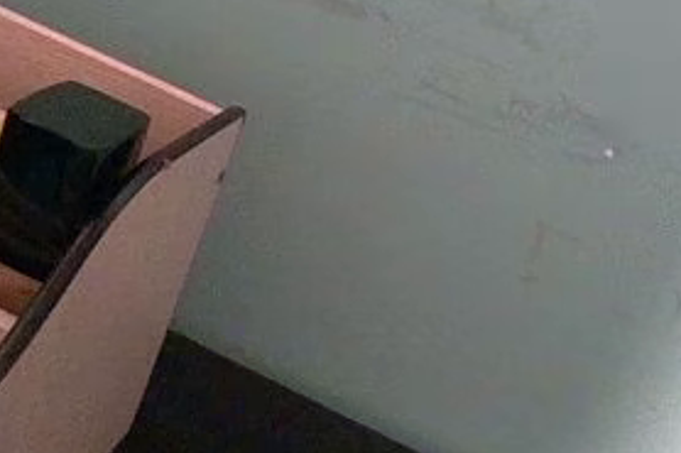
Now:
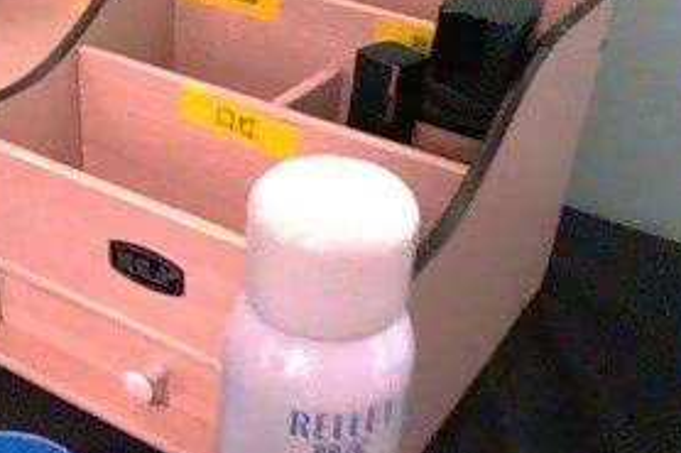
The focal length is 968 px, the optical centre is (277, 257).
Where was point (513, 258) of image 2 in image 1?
[83, 415]
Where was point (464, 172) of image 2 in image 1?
[8, 328]
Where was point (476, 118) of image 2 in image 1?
[43, 253]
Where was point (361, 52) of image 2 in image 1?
out of view
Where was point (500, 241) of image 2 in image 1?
[62, 402]
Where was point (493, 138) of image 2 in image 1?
[52, 288]
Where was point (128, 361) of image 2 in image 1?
out of view
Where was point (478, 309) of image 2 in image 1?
out of view
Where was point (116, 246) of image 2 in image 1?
out of view
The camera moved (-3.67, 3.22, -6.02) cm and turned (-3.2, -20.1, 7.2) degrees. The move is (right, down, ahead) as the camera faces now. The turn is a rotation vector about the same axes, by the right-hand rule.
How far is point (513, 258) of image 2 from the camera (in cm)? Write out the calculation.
Match in image 1: (83, 415)
Lens distortion: small
Corrected for the turn = (83, 415) rotated by (3.2, 20.1, -7.2) degrees = (443, 360)
Parallax in y = 360 − 258 = 102 px
Pixels from centre = 360 − 257 = 103 px
Depth = (focal length × move down − pixels from centre × move ahead) ÷ parallax = (968 × 3.22 − 103 × (-6.02)) ÷ 102 = (3116.96 − (-620.06)) ÷ 102 = 3737.02 ÷ 102 = 36.6 cm
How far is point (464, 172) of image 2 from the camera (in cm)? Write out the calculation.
Match in image 1: (8, 328)
Lens distortion: small
Corrected for the turn = (8, 328) rotated by (3.2, 20.1, -7.2) degrees = (361, 283)
Parallax in y = 283 − 172 = 111 px
Pixels from centre = 283 − 257 = 26 px
Depth = (focal length × move down − pixels from centre × move ahead) ÷ parallax = (968 × 3.22 − 26 × (-6.02)) ÷ 111 = (3116.96 − (-156.52)) ÷ 111 = 3273.48 ÷ 111 = 29.5 cm
